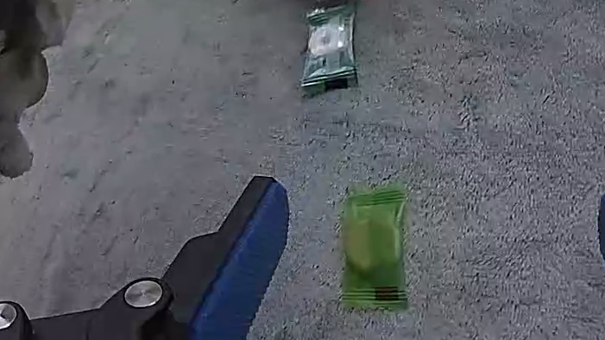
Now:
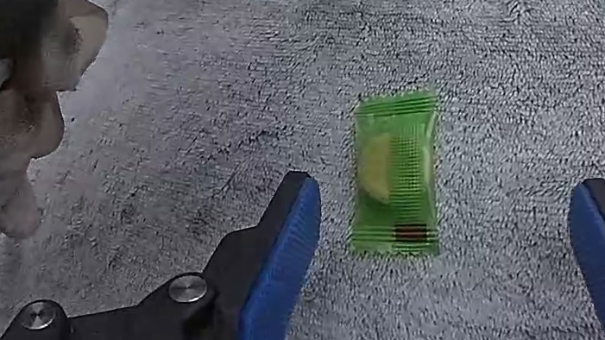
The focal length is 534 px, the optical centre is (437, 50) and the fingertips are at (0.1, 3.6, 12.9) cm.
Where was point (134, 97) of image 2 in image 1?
[165, 185]
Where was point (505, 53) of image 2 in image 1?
[457, 154]
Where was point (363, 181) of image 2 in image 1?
[350, 255]
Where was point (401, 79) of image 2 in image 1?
[378, 176]
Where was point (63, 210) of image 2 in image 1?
[108, 275]
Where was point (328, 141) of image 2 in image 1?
[323, 225]
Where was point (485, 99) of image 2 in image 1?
[441, 191]
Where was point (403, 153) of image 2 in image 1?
[380, 233]
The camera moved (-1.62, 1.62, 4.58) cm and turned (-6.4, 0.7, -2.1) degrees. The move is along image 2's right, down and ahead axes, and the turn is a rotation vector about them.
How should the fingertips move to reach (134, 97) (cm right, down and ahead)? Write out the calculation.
Same point in image 1: (165, 185)
Lens distortion: too large to triangulate
Depth by eye ≈ 18.5 cm
Right of the camera ≈ -11.9 cm
Down from the camera ≈ 1.9 cm
From the fingertips = (right, down, depth) − fingertips = (-11.9, 1.9, 18.5) − (0.1, 3.6, 12.9) = (-12.0, -1.7, 5.6) cm
Is that point where the fingertips would close? no
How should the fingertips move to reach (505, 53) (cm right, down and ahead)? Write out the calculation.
Same point in image 1: (457, 154)
Lens distortion: small
Without the rotation = (457, 154) rotated by (6.4, -0.7, 2.1) degrees = (448, 94)
Shift in x = 448 − 505 = -57 px
Pixels from centre = 448 − 437 = 11 px
Depth = (focal length × move right − pixels from centre × move ahead) ÷ shift = (534 × (-1.62) − 11 × 4.58) ÷ (-57) = (-865.08 − 50.38) ÷ (-57) = -915.46 ÷ (-57) = 16.1 cm
Right of the camera = (x − centre x) × depth ÷ focal length = (505 − 437) × 16.1 ÷ 534 = 2.1 cm
Down from the camera = (y − centre y) × depth ÷ focal length = (53 − 50) × 16.1 ÷ 534 = 0.1 cm
From the fingertips = (right, down, depth) − fingertips = (2.1, 0.1, 16.1) − (0.1, 3.6, 12.9) = (2.0, -3.5, 3.2) cm
Is that point where the fingertips would close? no
